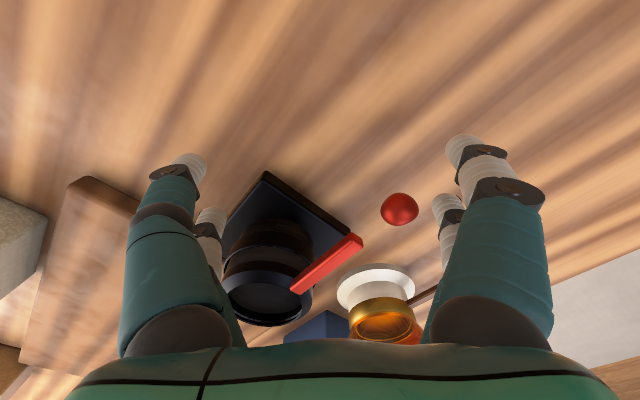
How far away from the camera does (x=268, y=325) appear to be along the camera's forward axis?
176 millimetres

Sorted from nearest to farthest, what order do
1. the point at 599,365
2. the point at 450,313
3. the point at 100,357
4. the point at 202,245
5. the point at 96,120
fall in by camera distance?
1. the point at 450,313
2. the point at 202,245
3. the point at 96,120
4. the point at 100,357
5. the point at 599,365

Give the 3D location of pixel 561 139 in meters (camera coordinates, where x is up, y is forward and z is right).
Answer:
(0.046, 0.172, 0.184)

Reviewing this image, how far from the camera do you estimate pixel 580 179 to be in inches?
7.55

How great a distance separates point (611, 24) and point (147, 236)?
0.846ft

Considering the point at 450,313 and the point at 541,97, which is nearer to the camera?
the point at 450,313

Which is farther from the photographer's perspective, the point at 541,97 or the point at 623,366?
the point at 623,366

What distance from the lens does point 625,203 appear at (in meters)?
0.20

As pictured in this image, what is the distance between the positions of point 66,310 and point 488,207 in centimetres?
42.1

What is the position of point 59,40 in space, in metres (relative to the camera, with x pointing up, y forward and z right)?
(0.098, 0.139, -0.160)

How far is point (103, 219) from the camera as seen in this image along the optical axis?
0.19 metres

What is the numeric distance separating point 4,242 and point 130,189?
0.10 m

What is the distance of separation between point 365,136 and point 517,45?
0.342 ft

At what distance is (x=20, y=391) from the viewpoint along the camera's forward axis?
481 millimetres

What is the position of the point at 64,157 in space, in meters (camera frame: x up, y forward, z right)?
(0.034, 0.182, -0.205)

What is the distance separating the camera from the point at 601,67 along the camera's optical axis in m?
0.15

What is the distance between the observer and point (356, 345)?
0.121 ft

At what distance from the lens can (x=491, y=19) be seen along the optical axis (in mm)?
132

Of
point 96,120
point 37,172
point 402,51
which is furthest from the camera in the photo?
point 37,172

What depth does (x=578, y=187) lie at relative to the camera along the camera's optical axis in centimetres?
19.6

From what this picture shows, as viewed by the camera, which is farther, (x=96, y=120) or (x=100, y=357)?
(x=100, y=357)

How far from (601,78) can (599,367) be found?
11.940ft

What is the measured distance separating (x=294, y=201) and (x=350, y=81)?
96mm
